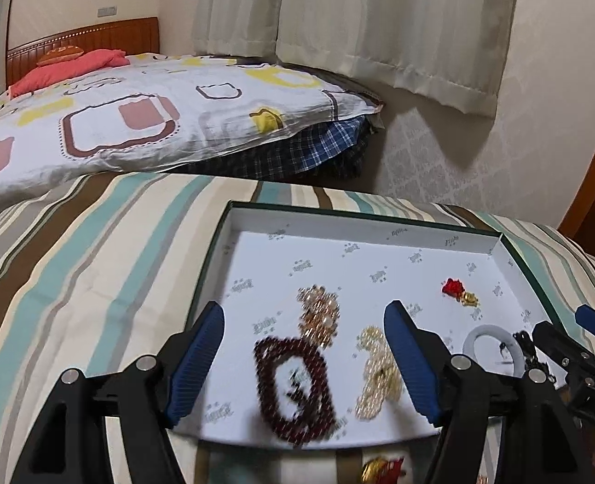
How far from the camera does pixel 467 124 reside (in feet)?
2.275

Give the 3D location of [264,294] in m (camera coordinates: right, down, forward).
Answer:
(-0.027, 0.042, 0.229)

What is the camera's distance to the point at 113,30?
1.438 metres

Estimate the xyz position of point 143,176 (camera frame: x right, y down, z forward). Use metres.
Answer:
(-0.228, -0.096, 0.368)

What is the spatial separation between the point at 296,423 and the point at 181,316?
0.115 m

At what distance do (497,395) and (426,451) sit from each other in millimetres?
125

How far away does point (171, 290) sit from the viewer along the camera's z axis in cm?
21.7

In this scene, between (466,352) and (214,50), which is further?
(214,50)

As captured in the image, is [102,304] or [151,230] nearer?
[102,304]

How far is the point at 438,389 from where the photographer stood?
6.4 cm

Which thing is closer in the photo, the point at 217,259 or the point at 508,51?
the point at 217,259

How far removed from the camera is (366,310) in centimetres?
22.9

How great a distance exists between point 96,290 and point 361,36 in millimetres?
893

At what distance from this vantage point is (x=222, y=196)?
0.340 metres

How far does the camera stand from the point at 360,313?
0.225m

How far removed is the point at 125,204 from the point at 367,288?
0.955ft

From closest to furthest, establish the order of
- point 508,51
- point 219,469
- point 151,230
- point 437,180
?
point 219,469, point 151,230, point 508,51, point 437,180

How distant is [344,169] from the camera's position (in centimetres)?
102.1

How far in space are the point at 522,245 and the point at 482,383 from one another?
0.396 meters

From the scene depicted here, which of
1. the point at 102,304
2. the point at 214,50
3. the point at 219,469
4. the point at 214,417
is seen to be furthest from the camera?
the point at 214,50

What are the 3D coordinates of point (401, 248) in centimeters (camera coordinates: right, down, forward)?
(11.4, 0.8, 29.7)

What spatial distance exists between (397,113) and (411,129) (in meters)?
0.073

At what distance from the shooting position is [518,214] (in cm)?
68.5
